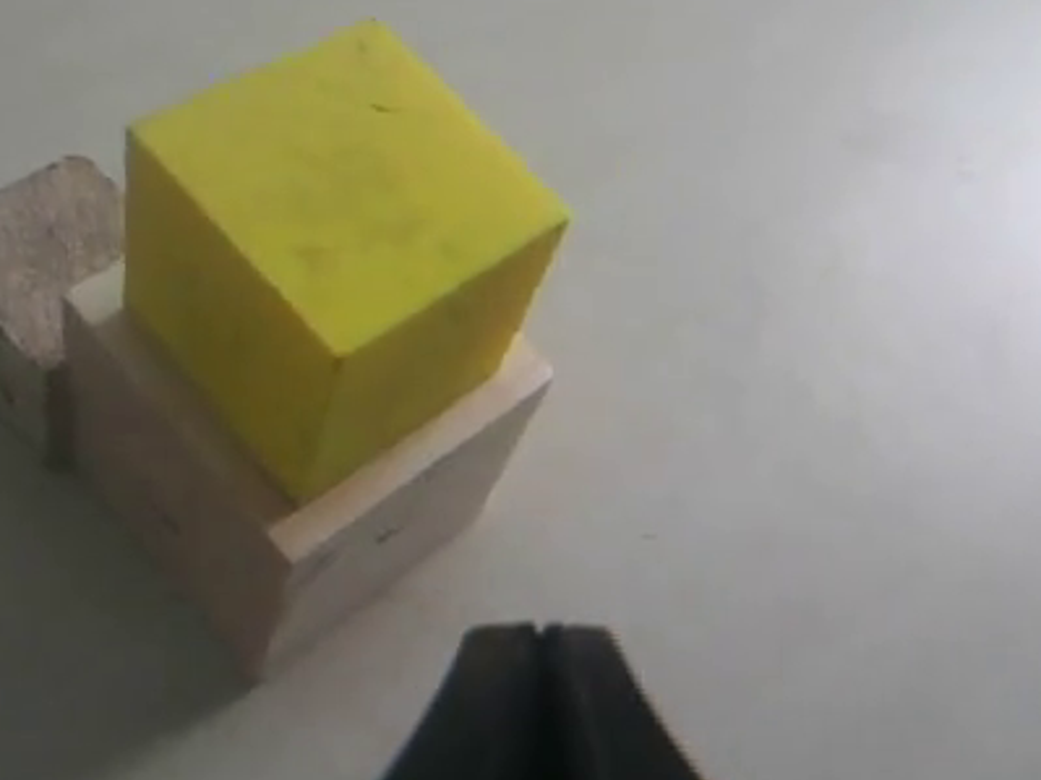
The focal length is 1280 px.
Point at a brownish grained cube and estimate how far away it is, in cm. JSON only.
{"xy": [1, 267], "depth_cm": 30.8}
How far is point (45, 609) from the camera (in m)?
0.321
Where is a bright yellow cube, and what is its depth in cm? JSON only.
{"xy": [343, 243], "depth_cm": 23.2}
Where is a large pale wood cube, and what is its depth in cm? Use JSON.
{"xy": [272, 567], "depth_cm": 27.1}
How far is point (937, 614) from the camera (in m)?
0.390
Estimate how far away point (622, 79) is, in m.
0.472
